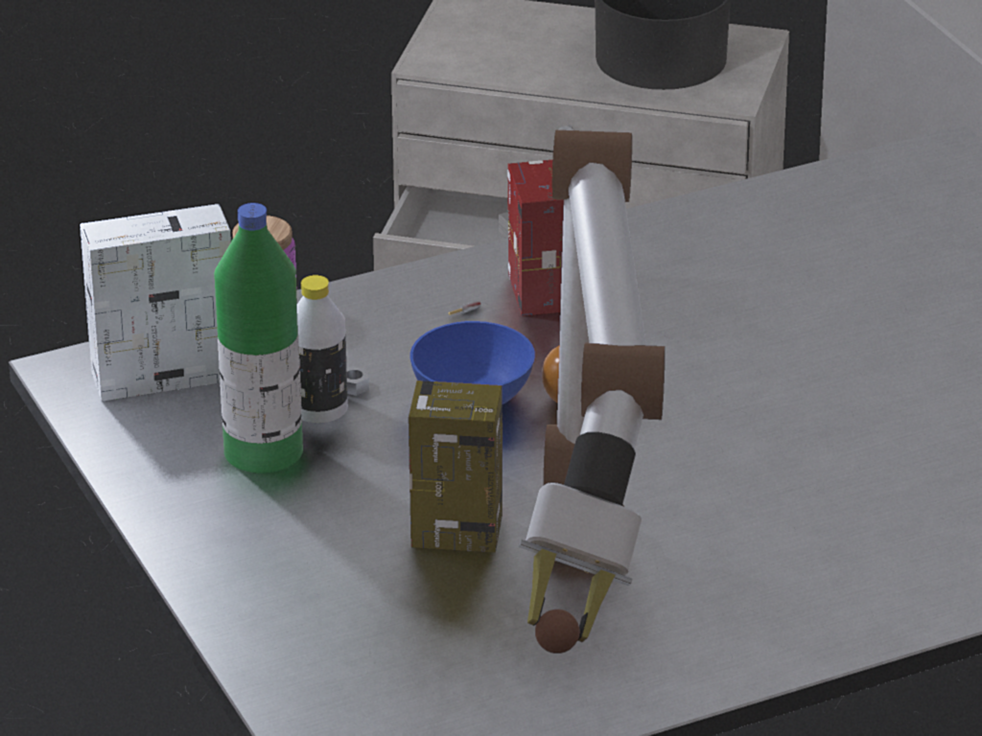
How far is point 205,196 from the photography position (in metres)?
6.021

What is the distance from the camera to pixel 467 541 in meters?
3.925

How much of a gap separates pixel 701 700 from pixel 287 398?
60.9cm

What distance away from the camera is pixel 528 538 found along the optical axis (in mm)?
3539

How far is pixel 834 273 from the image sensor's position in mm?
4396

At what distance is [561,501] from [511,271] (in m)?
0.858

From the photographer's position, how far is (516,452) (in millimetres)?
4086

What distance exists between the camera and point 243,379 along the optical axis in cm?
399.0

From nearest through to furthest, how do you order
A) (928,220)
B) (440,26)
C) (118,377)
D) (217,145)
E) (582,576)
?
(582,576) → (118,377) → (928,220) → (440,26) → (217,145)

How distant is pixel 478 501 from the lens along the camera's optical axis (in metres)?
3.894

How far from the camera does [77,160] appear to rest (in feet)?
20.085

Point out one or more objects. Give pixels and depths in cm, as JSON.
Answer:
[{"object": "nut", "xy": [357, 380], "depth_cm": 417.7}]

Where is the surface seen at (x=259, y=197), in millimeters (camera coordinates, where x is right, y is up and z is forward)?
(-379, 278, 6017)

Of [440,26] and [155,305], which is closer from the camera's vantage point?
[155,305]

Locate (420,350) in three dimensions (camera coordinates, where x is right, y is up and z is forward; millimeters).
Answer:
(-80, 20, 4179)

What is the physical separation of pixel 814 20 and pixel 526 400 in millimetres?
2495

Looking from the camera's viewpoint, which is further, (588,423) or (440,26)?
(440,26)

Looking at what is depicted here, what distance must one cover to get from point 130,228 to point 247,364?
9.45 inches
